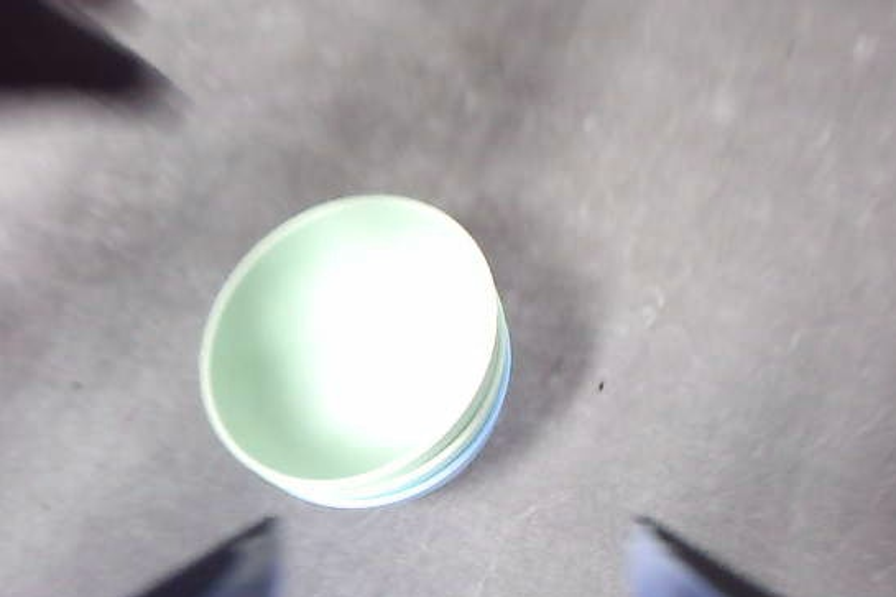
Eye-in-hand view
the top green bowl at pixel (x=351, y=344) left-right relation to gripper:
left
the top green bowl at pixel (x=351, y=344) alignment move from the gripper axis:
left 0.055 m and down 0.044 m
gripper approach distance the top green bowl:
0.254 m
